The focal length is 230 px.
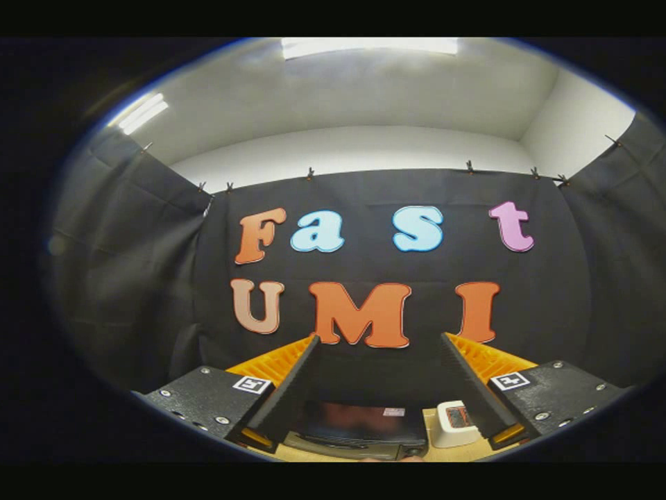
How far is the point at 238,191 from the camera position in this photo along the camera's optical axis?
120.6cm

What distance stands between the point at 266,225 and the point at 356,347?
0.732m

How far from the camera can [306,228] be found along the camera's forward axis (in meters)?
0.983

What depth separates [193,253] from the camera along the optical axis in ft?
3.659

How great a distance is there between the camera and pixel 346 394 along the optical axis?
2.270 feet

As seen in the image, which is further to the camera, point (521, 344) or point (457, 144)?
point (457, 144)

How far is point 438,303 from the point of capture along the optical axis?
0.723 metres

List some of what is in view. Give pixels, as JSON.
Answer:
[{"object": "small white container", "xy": [454, 424]}, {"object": "dark toaster oven", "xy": [355, 430]}, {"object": "pale wooden table", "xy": [458, 453]}]

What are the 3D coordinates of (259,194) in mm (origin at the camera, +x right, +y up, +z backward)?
(-406, 334, -1146)

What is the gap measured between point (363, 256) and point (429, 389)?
0.636m

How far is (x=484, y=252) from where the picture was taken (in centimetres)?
73.8

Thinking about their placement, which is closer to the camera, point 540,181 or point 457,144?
point 540,181

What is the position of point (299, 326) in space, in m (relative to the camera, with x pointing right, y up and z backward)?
(-0.143, -0.336, -0.845)

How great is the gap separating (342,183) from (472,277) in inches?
28.95

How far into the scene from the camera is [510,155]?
1874 mm

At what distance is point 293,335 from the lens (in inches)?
33.02

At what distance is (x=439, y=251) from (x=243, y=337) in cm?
94.5

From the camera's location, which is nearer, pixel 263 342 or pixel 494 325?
pixel 494 325
